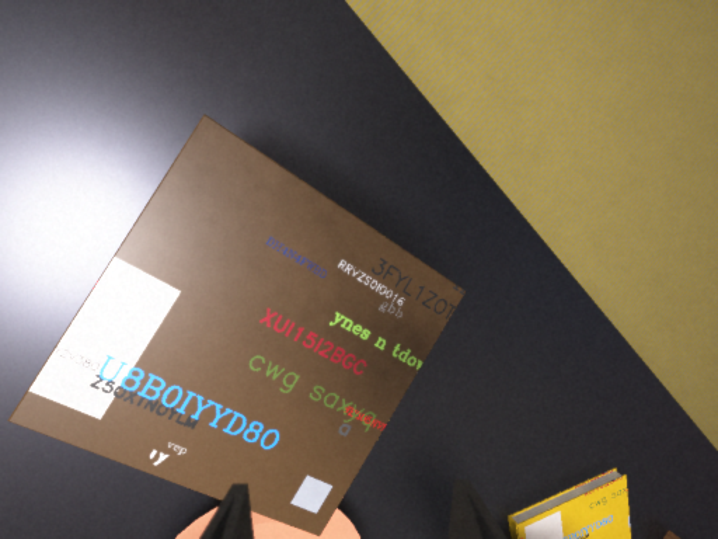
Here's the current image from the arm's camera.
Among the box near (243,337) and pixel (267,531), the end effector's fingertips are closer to the box near (243,337).
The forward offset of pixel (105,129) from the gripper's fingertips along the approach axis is 20cm.
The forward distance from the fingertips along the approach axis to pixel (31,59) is 20cm.
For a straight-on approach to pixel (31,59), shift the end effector 18cm to the left and 11cm up.
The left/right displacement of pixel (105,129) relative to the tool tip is 15cm to the left.
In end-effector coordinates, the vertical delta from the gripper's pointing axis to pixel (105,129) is 7cm up.
